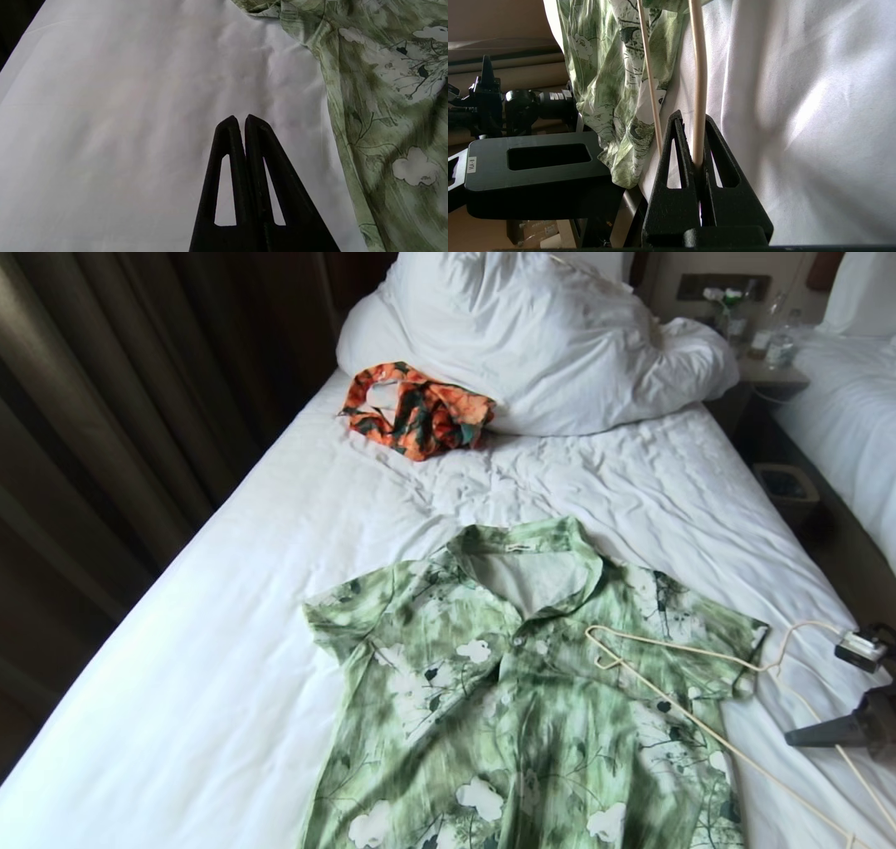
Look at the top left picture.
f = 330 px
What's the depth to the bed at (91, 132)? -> 0.336 m.
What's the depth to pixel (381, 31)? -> 0.495 m.
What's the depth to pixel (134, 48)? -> 0.428 m.
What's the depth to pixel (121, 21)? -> 0.463 m.
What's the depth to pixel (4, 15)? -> 1.273 m.
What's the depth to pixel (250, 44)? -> 0.464 m.
